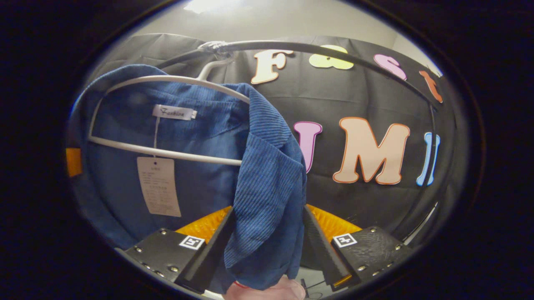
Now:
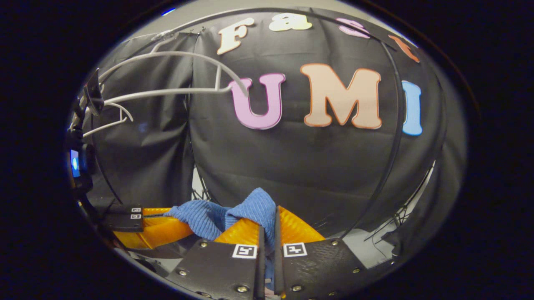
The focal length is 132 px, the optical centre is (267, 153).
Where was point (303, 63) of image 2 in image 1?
[342, 114]
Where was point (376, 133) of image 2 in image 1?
[394, 187]
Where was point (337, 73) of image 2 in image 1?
[372, 129]
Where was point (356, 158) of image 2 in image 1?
[371, 212]
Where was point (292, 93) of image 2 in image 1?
[325, 146]
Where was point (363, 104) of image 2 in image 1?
[389, 162]
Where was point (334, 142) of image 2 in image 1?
[355, 197]
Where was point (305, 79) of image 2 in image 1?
[342, 134]
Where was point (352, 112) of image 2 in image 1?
[378, 170]
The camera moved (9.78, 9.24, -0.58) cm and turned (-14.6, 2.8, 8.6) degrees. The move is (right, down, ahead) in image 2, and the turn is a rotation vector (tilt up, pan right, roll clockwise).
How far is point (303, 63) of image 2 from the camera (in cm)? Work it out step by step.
In image 1: (342, 114)
Lens distortion: too large to triangulate
Depth by eye ≈ 42.4 cm
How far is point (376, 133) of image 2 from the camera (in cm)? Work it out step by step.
In image 1: (394, 187)
Lens distortion: too large to triangulate
Depth by eye ≈ 42.9 cm
